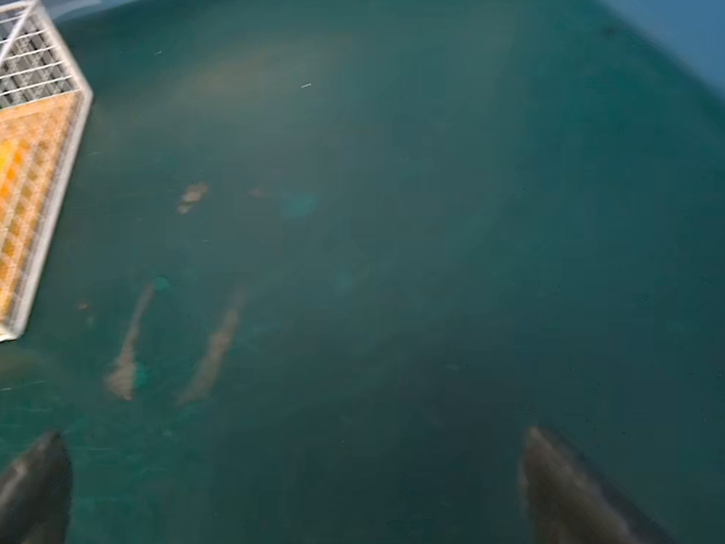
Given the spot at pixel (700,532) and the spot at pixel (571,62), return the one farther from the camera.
The spot at pixel (571,62).
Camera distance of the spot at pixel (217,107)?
Roughly 32.2 cm.
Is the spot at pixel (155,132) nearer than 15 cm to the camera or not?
No.
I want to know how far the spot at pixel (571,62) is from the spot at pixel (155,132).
Roughly 28.0 cm.
